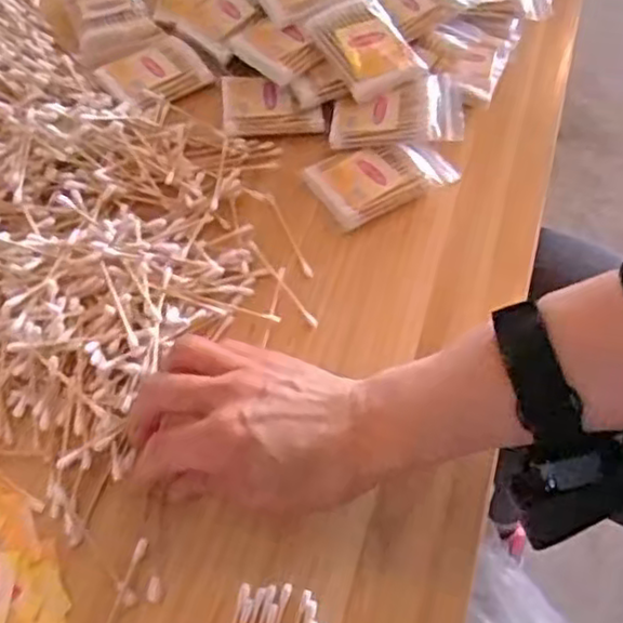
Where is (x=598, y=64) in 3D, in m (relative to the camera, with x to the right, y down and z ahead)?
(0.559, -0.481, 1.371)

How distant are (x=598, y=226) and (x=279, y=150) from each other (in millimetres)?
881

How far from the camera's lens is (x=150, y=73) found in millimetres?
575

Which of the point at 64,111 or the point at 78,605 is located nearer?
the point at 78,605

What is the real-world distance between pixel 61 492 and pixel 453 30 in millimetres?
451

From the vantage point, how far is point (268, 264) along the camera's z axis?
1.666ft

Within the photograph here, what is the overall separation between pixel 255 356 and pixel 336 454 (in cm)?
7.6

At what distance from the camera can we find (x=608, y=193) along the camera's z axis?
1.30 meters

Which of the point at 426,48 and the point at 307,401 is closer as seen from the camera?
the point at 307,401

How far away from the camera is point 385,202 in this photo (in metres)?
0.53

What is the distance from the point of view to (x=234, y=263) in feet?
1.65

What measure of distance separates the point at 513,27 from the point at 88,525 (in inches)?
20.18

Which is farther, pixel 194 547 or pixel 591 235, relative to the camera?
pixel 591 235

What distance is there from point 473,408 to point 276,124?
0.30 metres

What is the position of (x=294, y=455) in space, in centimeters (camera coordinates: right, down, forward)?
(-0.7, 6.8, 37.2)

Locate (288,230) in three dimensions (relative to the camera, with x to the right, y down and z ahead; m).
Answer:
(-0.016, -0.058, 0.523)

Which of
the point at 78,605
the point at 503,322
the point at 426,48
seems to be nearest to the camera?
the point at 503,322

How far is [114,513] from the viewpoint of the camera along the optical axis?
422 mm

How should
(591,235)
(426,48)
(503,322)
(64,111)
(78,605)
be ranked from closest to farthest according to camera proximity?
(503,322) → (78,605) → (64,111) → (426,48) → (591,235)

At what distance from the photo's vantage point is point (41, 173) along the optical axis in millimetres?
518

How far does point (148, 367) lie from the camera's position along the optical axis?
427mm

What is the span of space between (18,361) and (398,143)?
299mm

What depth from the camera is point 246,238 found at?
0.51m
